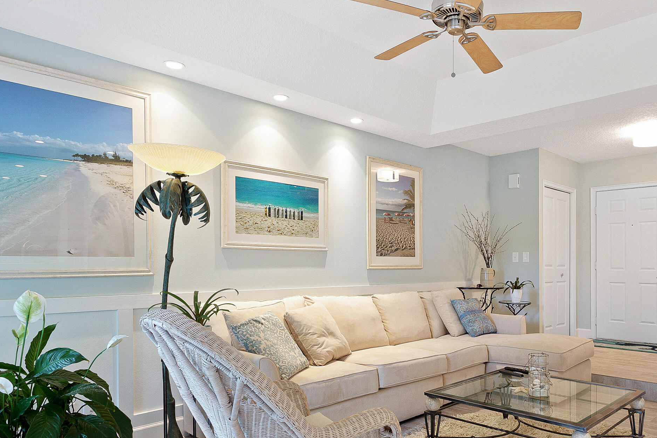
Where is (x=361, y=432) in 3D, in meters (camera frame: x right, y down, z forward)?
(0.11, 0.73, 1.61)

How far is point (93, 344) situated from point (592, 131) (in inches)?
182

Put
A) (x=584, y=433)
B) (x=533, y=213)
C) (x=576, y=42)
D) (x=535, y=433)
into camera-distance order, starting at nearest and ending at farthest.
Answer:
1. (x=584, y=433)
2. (x=535, y=433)
3. (x=576, y=42)
4. (x=533, y=213)

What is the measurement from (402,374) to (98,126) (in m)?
2.47

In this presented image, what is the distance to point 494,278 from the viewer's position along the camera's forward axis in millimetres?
5660

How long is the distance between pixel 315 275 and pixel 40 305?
230 centimetres

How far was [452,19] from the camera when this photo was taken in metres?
2.59

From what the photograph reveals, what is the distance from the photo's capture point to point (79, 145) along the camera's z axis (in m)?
3.14

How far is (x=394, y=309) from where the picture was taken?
13.9 ft

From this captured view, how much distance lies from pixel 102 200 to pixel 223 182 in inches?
31.6

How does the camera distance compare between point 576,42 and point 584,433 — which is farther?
point 576,42

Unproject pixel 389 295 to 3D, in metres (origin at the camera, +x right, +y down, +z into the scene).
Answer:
(0.57, 0.70, 4.36)

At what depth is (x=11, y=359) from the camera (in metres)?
2.81

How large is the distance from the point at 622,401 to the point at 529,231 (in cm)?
316

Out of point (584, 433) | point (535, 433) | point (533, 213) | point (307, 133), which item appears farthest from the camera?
point (533, 213)

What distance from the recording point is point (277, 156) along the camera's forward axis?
4.02 m

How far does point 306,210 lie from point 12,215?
1.97 m

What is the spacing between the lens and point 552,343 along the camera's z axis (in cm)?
384

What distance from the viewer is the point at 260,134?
3.93m

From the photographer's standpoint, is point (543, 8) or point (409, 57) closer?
point (543, 8)

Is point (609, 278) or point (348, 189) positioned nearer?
point (348, 189)

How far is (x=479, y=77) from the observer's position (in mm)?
4270

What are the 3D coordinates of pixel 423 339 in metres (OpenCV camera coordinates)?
(0.86, 1.09, 4.26)
